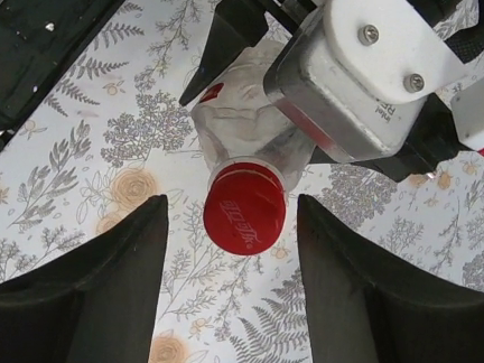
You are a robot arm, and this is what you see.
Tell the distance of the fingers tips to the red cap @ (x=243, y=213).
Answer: 0.3 inches
